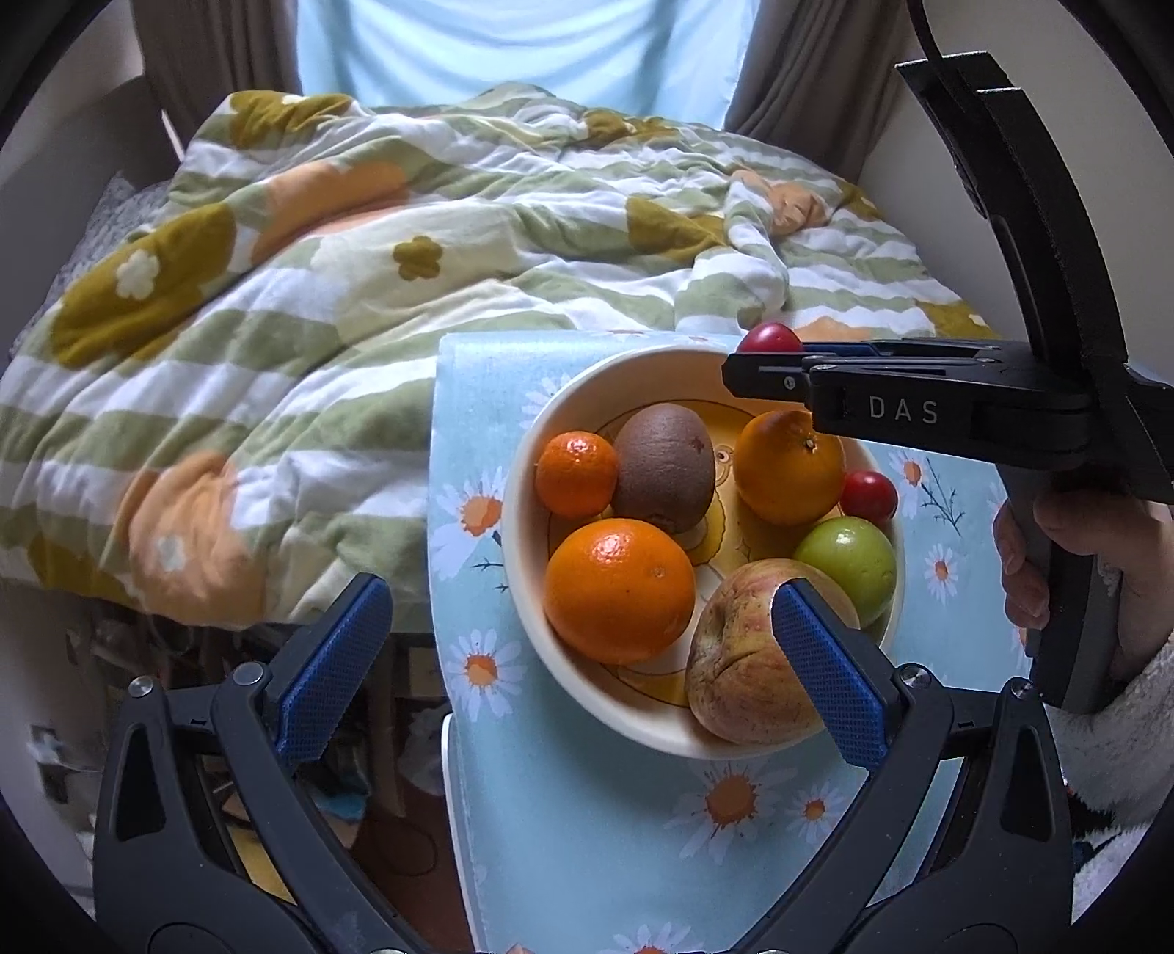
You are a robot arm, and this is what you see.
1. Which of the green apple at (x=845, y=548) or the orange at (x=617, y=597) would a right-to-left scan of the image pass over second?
The orange
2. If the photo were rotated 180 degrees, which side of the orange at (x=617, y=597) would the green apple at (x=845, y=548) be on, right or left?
Left
